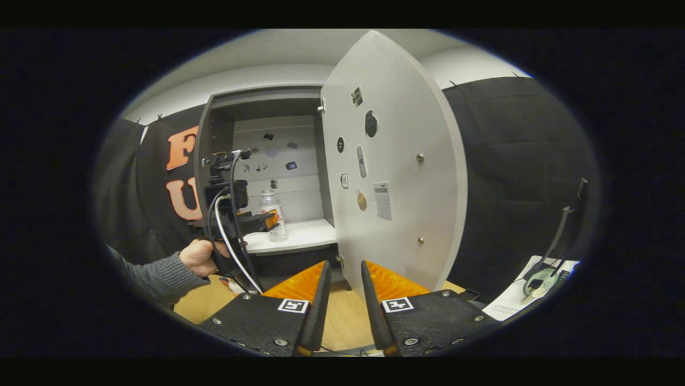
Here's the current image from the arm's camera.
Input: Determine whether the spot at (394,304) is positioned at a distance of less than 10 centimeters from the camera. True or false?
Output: True.
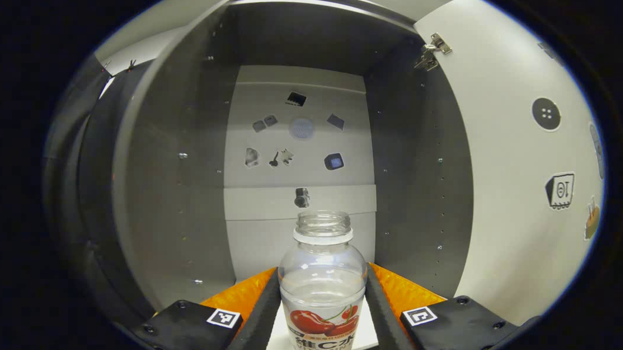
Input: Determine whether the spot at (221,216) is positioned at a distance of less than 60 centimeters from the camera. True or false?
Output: True.
